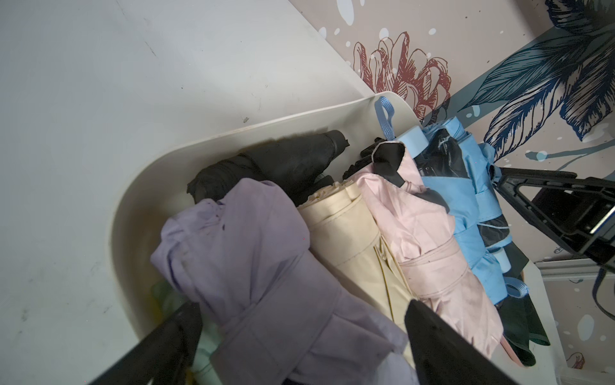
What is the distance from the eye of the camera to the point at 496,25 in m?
0.367

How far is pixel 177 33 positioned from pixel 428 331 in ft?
1.039

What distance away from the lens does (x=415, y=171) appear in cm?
19.2

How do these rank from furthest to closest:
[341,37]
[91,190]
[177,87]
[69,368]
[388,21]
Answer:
[341,37] > [388,21] > [177,87] > [91,190] > [69,368]

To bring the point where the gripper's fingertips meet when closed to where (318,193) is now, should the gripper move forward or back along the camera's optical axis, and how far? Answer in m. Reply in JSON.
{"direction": "forward", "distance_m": 0.061}

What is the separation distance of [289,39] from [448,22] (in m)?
0.287

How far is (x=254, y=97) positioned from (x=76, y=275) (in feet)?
0.715

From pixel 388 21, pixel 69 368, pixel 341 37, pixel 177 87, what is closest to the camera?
pixel 69 368

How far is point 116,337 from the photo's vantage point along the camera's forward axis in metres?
0.134

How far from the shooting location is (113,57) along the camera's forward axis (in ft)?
0.623

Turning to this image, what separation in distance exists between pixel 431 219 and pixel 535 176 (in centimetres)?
16.7

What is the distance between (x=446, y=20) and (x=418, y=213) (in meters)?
0.400

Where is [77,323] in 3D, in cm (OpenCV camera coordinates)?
(-13.4, 7.5, 12.8)

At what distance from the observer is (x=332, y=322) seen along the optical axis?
102 mm

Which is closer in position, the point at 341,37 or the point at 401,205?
the point at 401,205

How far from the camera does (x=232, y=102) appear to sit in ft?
0.799

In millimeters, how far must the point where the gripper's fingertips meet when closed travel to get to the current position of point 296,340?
14

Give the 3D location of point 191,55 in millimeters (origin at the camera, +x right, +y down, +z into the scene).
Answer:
(-122, -134, 234)

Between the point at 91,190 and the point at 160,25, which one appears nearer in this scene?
the point at 91,190

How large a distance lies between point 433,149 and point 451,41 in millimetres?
323

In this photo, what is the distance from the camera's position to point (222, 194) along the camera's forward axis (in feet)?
0.457

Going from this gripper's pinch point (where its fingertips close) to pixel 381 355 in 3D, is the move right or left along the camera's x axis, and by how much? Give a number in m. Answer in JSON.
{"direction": "right", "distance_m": 0.035}

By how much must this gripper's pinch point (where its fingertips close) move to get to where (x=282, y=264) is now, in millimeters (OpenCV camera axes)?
(-10, -17, 7)

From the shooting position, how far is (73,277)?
0.133 m

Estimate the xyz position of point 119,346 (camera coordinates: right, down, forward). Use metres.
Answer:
(-0.114, 0.092, 0.133)

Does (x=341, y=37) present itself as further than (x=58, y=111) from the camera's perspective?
Yes

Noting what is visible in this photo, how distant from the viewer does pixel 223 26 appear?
0.903 ft
